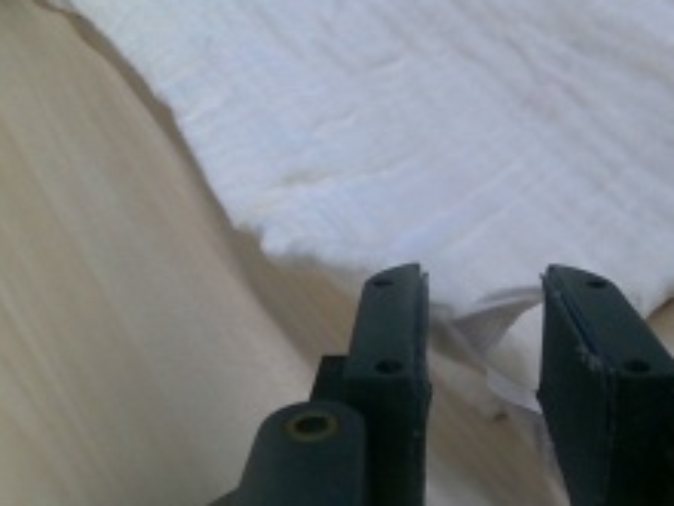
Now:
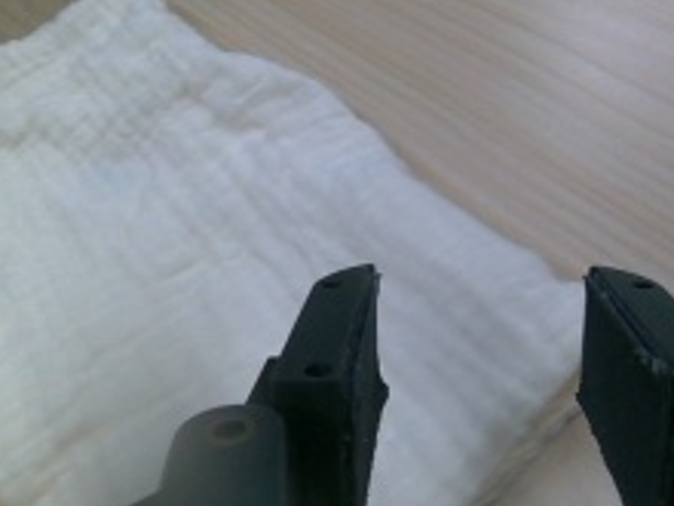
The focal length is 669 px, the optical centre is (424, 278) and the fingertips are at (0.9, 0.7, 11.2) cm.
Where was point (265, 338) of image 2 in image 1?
[483, 123]
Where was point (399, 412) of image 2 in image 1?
[642, 181]
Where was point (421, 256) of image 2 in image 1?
[658, 42]
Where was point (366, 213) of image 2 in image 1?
[592, 6]
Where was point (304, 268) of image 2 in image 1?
[520, 62]
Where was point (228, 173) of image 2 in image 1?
out of view
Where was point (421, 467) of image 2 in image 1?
[672, 227]
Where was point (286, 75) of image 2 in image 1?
out of view
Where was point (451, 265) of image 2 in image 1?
out of view
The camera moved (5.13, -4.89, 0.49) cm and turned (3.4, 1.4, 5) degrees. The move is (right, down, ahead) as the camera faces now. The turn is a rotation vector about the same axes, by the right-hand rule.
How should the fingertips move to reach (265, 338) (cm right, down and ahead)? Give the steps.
In image 1: (483, 123)
Lens distortion: small
With the camera's turn undone = (483, 123) rotated by (-3.4, -1.4, -5) degrees = (454, 161)
Parallax in x = 454 - 265 = 189 px
Pixels from centre = 454 - 424 = 30 px
Depth = (focal length * move right - pixels from centre * move ahead) / parallax = (669 * 5.13 - 30 * 0.49) / 189 = (3431.97 - 14.7) / 189 = 3417.27 / 189 = 18.1 cm
Right of the camera = (x - centre x) * depth / focal length = (265 - 424) * 18.1 / 669 = -4.3 cm
Down from the camera = (y - centre y) * depth / focal length = (338 - 278) * 18.1 / 669 = 1.6 cm
From the fingertips = (right, down, depth) - fingertips = (-4.3, 1.6, 18.1) - (0.9, 0.7, 11.2) = (-5.2, 0.9, 6.9) cm
Between the fingers? no
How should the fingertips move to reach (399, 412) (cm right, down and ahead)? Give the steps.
In image 1: (642, 181)
Lens distortion: small
With the camera's turn undone = (642, 181) rotated by (-3.4, -1.4, -5) degrees = (615, 204)
Parallax in x = 615 - 399 = 216 px
Pixels from centre = 615 - 424 = 191 px
Depth = (focal length * move right - pixels from centre * move ahead) / parallax = (669 * 5.13 - 191 * 0.49) / 216 = (3431.97 - 93.59) / 216 = 3338.38 / 216 = 15.5 cm
Right of the camera = (x - centre x) * depth / focal length = (399 - 424) * 15.5 / 669 = -0.6 cm
Down from the camera = (y - centre y) * depth / focal length = (412 - 278) * 15.5 / 669 = 3.1 cm
From the fingertips = (right, down, depth) - fingertips = (-0.6, 3.1, 15.5) - (0.9, 0.7, 11.2) = (-1.5, 2.4, 4.3) cm
Between the fingers? no
